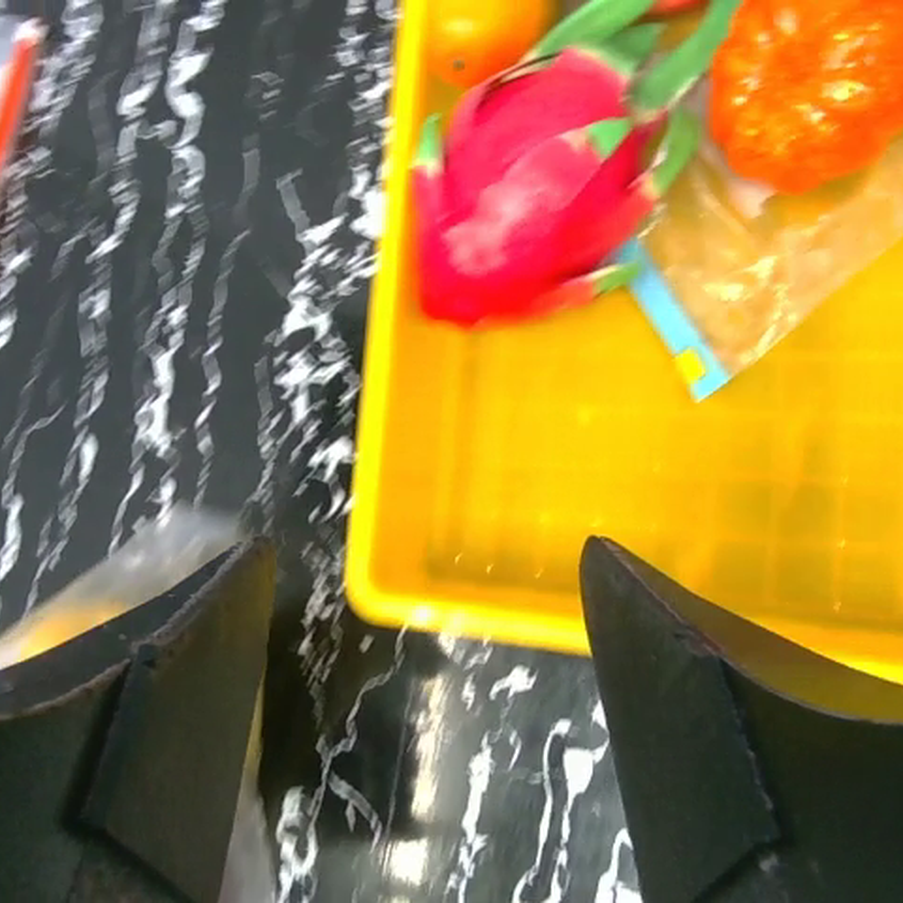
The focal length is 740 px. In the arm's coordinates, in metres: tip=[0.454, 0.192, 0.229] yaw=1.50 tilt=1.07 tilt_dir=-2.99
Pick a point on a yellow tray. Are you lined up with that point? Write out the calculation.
Yellow tray: pixel (838, 497)
Going straight down, the gripper lands at: (600, 564)
Error right in the picture ≈ 0.101 m
Error up in the picture ≈ 0.026 m
Picture right, in the arm's axes = (cos(yaw), sin(yaw)) = (cos(1.50), sin(1.50)) = (0.071, 0.997)
Picture up, in the arm's axes = (-sin(yaw), cos(yaw)) = (-0.997, 0.071)
Move = error right × picture right + error up × picture up = 0.101 × (0.071, 0.997) + 0.026 × (-0.997, 0.071) = (-0.019, 0.103) m
Goal = tip + move = (0.454, 0.192) + (-0.019, 0.103) = (0.435, 0.295) m
Distance to move = √((-0.019)² + 0.103²) = 0.105 m
Lined up (within 0.02 m)? 0.105 ≥ 0.02, so no
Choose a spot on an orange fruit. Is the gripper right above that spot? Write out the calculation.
Orange fruit: pixel (478, 38)
Going straight down, the gripper lands at: (600, 564)
Error right in the picture ≈ -0.030 m
Error up in the picture ≈ 0.225 m
Picture right, in the arm's axes = (cos(yaw), sin(yaw)) = (cos(1.50), sin(1.50)) = (0.071, 0.997)
Picture up, in the arm's axes = (-sin(yaw), cos(yaw)) = (-0.997, 0.071)
Move = error right × picture right + error up × picture up = -0.030 × (0.071, 0.997) + 0.225 × (-0.997, 0.071) = (-0.226, -0.014) m
Goal = tip + move = (0.454, 0.192) + (-0.226, -0.014) = (0.228, 0.178) m
Distance to move = √((-0.226)² + (-0.014)²) = 0.226 m
Lined up (within 0.02 m)? 0.226 ≥ 0.02, so no
